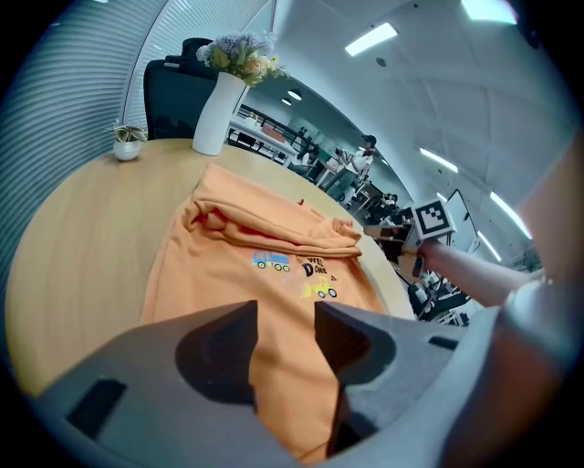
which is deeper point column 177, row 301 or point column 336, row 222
point column 336, row 222
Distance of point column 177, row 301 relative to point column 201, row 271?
about 0.04 m
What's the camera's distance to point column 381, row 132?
about 2.91 m
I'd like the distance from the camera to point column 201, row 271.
about 0.14 m
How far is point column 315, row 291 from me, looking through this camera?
about 0.20 m
